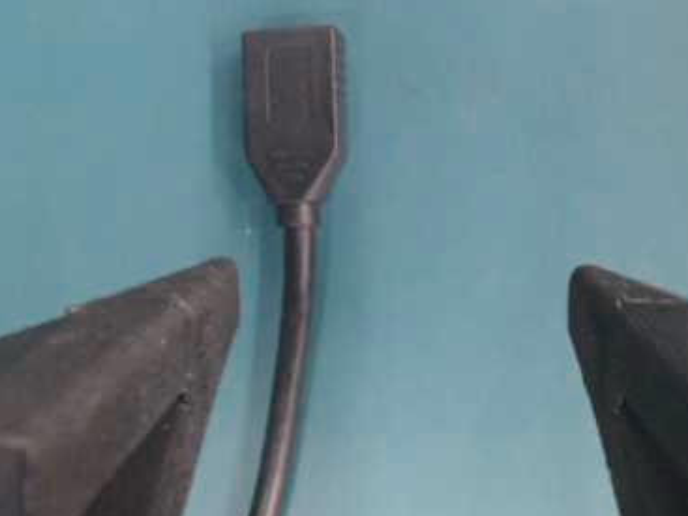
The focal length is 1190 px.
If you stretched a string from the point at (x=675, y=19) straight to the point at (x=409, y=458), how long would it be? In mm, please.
I'd say 95 mm.
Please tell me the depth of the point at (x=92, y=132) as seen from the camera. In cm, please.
Somewhere near 22 cm.
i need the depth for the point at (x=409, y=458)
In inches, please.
9 in, roughly.
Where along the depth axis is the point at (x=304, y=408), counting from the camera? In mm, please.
223 mm.
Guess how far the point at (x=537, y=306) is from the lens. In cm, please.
That's 22 cm.
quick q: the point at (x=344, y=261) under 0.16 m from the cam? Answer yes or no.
No
